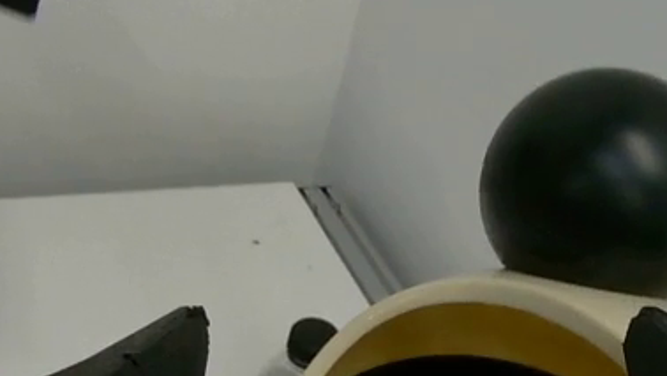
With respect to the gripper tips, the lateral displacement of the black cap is 7.0cm left.
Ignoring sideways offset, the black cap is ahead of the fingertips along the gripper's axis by 14.8cm.
